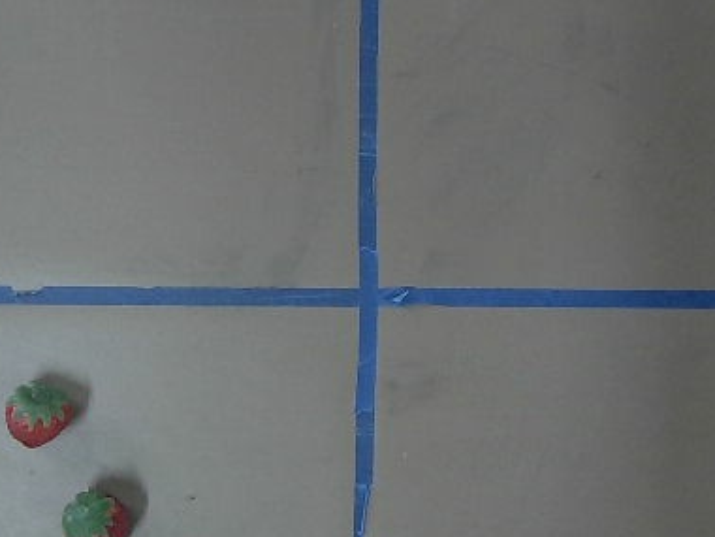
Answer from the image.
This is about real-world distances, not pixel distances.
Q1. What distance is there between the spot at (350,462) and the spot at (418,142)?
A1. 176 millimeters.

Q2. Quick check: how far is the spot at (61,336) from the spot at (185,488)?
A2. 105 millimeters.

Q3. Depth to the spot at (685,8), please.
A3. 476 millimeters.

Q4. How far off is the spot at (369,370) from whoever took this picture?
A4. 472 millimeters.

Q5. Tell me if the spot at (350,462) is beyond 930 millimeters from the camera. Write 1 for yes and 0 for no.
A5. 0

